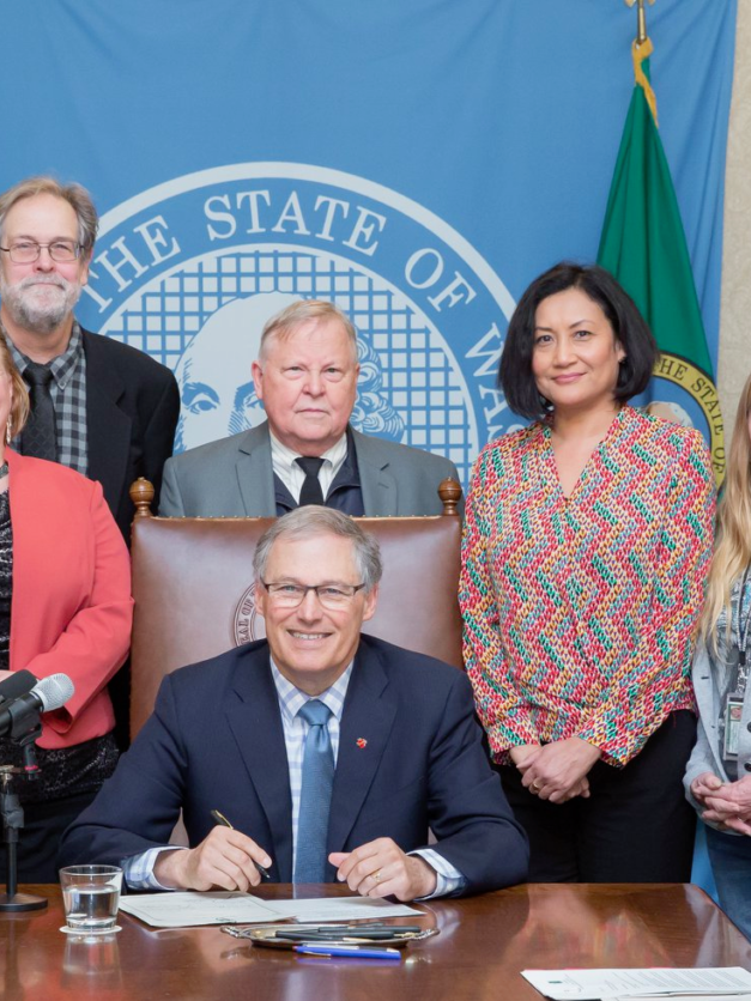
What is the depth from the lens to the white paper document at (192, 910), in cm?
205.9
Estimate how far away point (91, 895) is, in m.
1.98
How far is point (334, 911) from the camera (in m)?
2.06
